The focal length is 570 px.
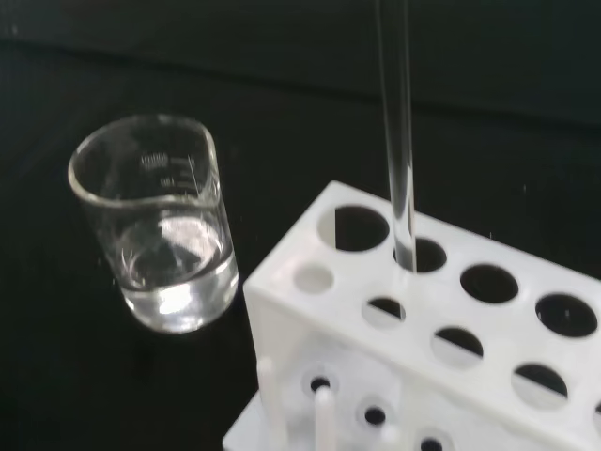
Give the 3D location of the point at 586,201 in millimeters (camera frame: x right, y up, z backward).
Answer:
(182, 16, -372)

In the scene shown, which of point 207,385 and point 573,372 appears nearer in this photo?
point 573,372

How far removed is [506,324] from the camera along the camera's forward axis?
0.207 metres

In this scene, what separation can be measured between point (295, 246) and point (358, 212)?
0.042 m

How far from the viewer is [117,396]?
0.293m

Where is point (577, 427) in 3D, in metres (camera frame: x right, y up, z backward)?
(0.085, -0.062, -0.179)

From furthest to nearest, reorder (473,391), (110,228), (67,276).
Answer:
(67,276) > (110,228) > (473,391)

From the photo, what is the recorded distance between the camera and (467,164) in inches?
15.83

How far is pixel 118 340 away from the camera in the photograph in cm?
31.6

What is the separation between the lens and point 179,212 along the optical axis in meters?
0.260

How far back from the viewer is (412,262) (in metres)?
0.223

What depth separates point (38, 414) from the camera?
11.37 inches

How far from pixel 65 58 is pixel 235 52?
15.6 cm

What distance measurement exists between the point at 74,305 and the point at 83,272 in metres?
0.024

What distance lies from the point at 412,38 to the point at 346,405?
14.41 inches

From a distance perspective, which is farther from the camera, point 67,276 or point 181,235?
point 67,276

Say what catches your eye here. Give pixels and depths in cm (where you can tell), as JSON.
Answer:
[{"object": "beaker", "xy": [155, 226]}, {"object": "rack", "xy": [423, 328], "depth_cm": 20.8}, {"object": "glass rod", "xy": [396, 132]}]

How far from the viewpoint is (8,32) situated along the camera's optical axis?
571 millimetres
